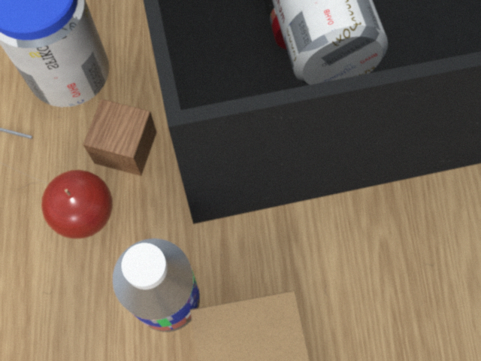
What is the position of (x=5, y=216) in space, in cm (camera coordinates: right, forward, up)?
(-22.6, 58.4, -3.5)

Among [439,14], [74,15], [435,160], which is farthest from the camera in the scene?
[439,14]

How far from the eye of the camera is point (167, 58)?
1.286 ft

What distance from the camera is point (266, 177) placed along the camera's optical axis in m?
0.50

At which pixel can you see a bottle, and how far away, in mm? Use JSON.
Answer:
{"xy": [156, 284], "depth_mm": 422}

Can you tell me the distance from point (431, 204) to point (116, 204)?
12.02 inches

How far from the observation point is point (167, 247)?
457 mm

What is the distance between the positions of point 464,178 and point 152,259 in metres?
0.34

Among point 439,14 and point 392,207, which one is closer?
point 392,207

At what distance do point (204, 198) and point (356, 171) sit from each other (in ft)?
0.46

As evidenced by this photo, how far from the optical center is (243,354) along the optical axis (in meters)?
0.49

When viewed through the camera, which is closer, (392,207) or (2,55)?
(392,207)

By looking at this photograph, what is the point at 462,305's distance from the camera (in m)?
0.56

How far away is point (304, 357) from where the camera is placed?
48.9 cm

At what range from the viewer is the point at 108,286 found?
56.2 cm

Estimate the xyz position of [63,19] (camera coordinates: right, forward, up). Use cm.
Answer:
(-14.8, 50.7, 13.5)

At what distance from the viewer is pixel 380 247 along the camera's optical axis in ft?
1.89

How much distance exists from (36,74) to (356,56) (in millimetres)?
290
